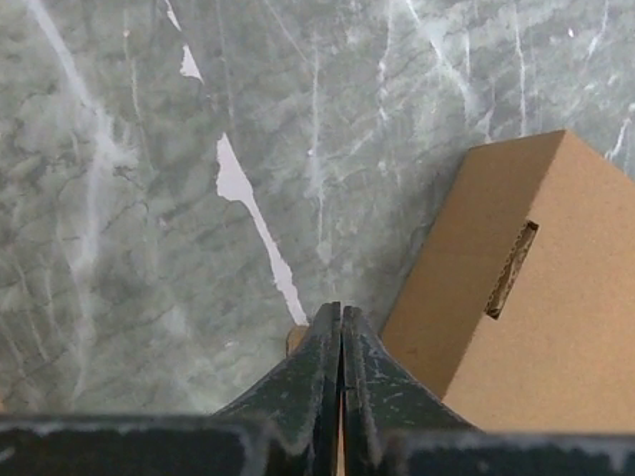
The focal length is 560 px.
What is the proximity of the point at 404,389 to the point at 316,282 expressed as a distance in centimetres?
10.8

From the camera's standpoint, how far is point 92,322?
0.173 metres

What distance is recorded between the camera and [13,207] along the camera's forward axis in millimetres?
165

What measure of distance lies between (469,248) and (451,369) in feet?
0.137

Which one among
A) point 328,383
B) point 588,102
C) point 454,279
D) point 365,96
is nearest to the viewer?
point 328,383

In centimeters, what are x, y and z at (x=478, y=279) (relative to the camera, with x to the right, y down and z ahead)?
(4.8, 1.2, 16.3)

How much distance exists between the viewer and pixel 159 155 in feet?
0.579

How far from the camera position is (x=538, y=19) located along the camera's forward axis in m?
0.216

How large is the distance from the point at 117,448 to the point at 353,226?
16.5 cm

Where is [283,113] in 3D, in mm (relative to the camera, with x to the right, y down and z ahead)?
(-11, -41, 187)

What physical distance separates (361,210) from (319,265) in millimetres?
24

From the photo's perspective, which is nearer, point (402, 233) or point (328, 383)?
point (328, 383)

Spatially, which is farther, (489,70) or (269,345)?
(489,70)

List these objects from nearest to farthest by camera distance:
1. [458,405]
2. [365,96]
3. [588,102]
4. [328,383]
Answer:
1. [328,383]
2. [458,405]
3. [365,96]
4. [588,102]

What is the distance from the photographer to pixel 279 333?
19.1 centimetres

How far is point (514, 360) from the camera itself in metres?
0.156

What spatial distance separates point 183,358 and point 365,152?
3.63 inches

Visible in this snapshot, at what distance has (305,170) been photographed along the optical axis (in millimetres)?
191

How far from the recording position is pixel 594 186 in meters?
0.163

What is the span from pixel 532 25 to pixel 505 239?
10.5 cm

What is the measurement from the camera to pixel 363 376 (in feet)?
0.301

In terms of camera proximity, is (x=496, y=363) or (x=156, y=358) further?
(x=156, y=358)

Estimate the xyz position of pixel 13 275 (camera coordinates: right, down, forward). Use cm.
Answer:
(-8.8, 1.1, 16.6)
